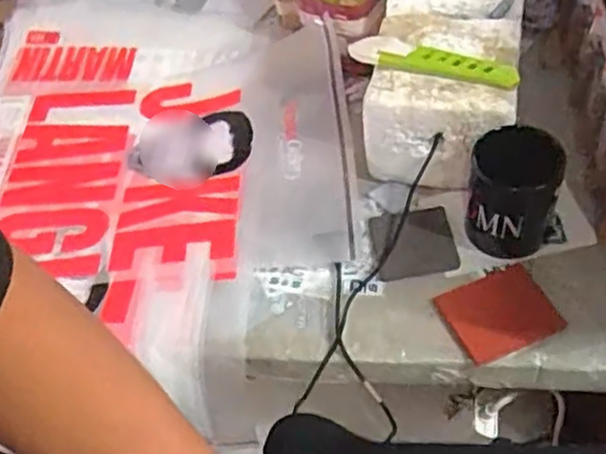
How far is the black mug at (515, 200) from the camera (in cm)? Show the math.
Endpoints: (515, 124), (515, 259)
Real size ≈ 12.2 cm
Size in the image = 259 − 124 = 135 px
Focal length ≈ 720 px
Depth = focal length × real size / size in the image = 720 × 12.2 / 135 = 65.1 cm
